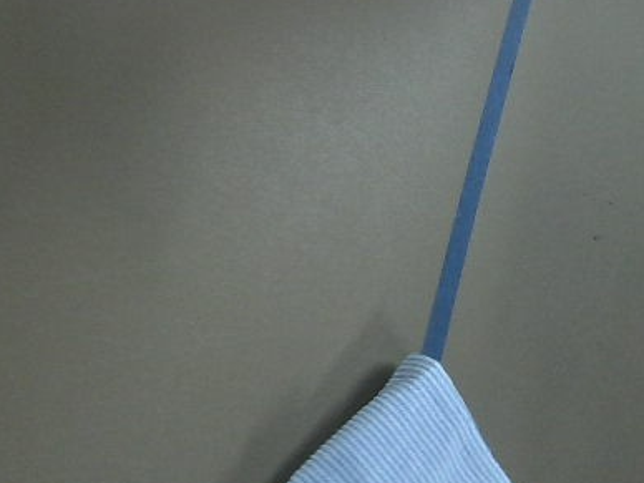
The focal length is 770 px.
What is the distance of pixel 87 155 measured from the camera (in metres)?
0.252

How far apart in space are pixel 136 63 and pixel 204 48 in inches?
1.06

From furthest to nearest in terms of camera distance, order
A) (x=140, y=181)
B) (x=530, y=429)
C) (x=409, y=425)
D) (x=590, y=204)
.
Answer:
(x=590, y=204) → (x=530, y=429) → (x=409, y=425) → (x=140, y=181)

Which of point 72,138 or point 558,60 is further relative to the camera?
point 558,60

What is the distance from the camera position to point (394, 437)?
0.932ft

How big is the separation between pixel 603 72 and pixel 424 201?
0.439 feet

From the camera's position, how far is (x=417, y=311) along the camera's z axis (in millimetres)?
310

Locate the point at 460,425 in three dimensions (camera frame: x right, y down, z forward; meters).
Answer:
(0.053, 0.070, 0.301)

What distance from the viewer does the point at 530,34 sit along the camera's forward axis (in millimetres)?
360

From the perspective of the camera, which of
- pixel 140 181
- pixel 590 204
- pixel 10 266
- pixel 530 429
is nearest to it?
pixel 10 266

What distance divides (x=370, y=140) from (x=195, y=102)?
2.88 inches

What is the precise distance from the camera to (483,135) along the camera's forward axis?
0.338 meters

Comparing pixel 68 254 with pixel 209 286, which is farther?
pixel 209 286

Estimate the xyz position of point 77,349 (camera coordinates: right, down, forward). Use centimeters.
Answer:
(-7.8, 3.4, 24.2)

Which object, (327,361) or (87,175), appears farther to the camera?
(327,361)

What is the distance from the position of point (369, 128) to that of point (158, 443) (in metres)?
0.143

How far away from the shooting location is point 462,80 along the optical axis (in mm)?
335

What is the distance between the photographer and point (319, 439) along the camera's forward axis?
0.925ft

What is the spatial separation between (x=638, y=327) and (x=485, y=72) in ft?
0.459

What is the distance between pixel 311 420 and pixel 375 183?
0.094 metres

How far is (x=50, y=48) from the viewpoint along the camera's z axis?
25.0 cm

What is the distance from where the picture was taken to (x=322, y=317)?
28.8 centimetres

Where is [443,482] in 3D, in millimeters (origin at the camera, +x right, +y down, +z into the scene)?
(46, 91, 297)
